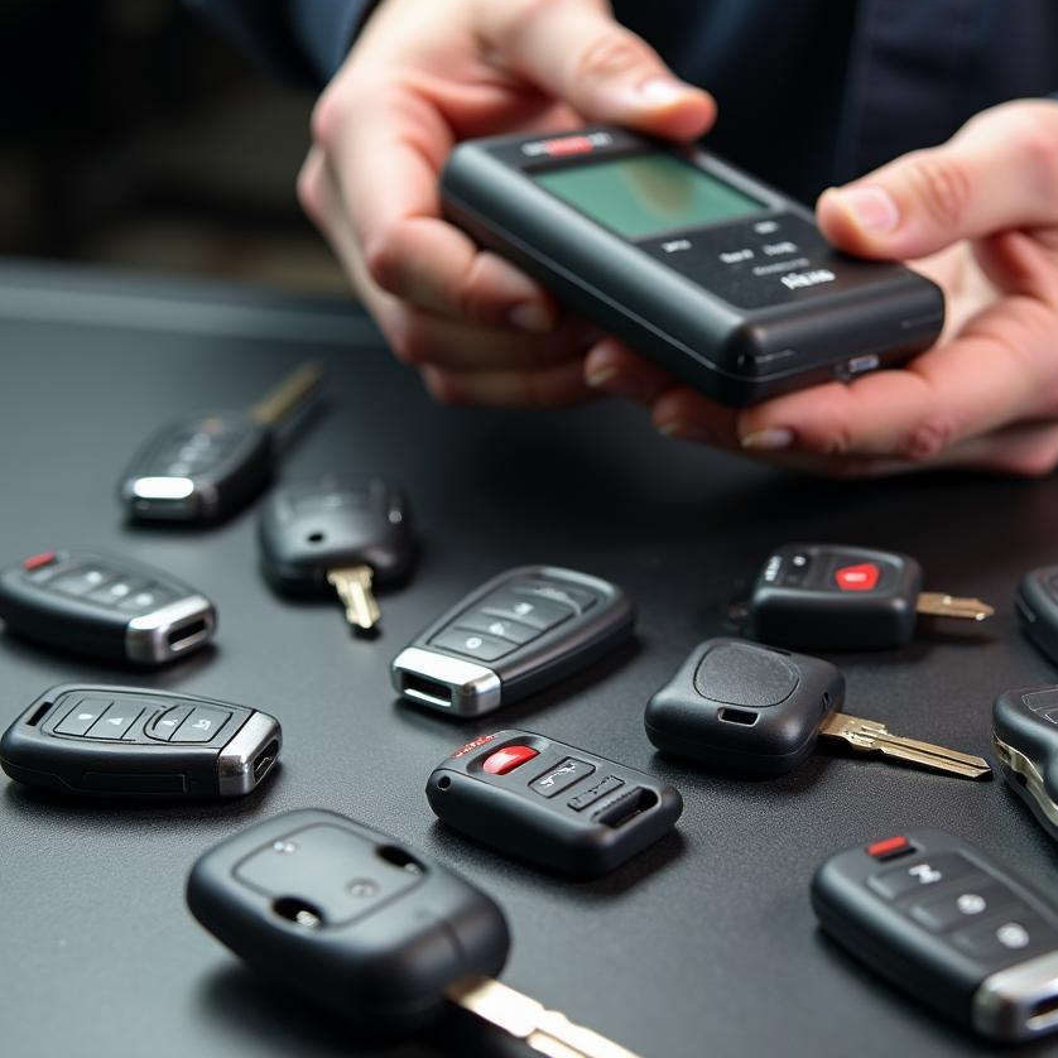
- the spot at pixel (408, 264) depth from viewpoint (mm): 638
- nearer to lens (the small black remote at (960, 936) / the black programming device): small black remote
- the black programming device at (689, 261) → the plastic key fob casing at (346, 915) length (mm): 197
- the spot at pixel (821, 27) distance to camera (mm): 809
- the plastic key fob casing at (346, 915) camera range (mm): 450
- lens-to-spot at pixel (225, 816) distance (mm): 500
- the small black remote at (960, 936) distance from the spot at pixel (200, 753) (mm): 157
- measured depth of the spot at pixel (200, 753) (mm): 498
